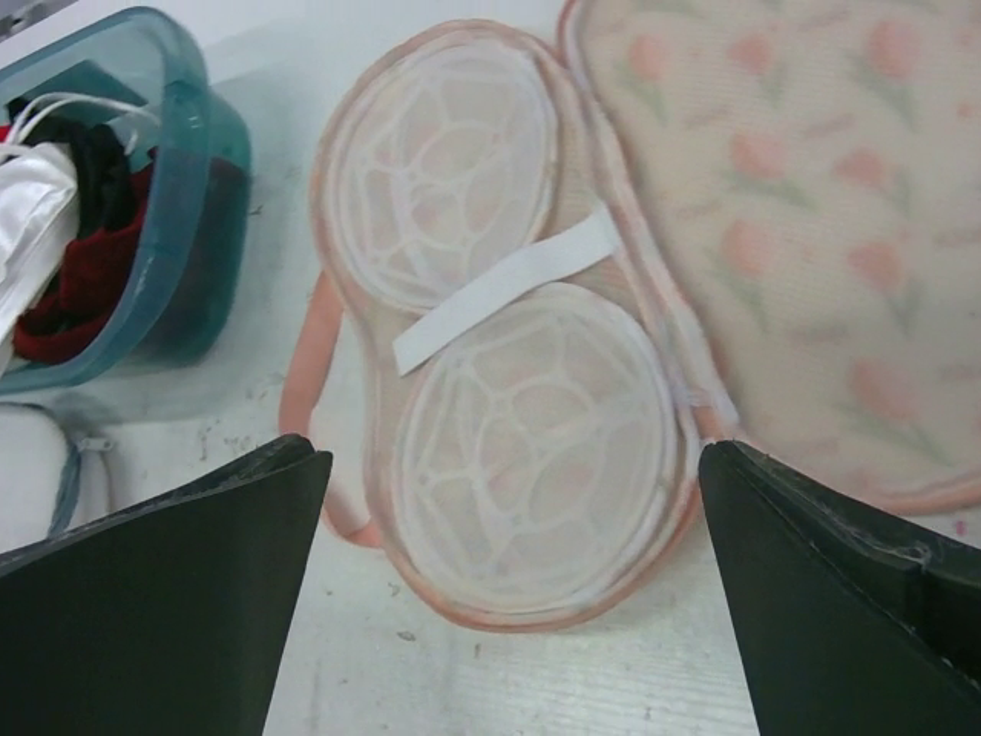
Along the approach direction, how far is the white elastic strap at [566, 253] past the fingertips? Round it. Roughly 16 cm.
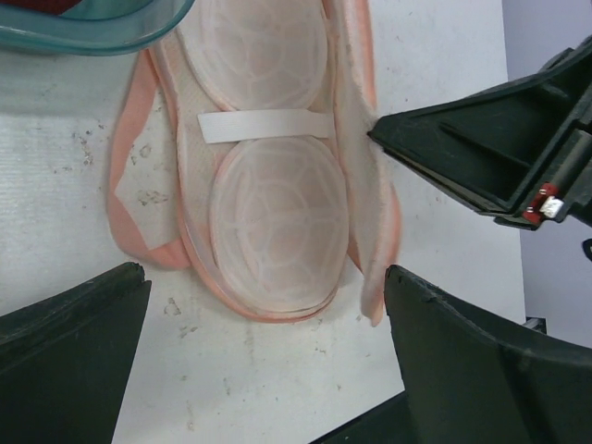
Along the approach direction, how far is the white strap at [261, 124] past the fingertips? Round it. Roughly 18 cm.
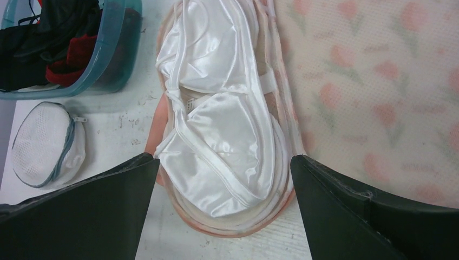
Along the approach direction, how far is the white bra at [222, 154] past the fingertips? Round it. Roughly 7 cm.
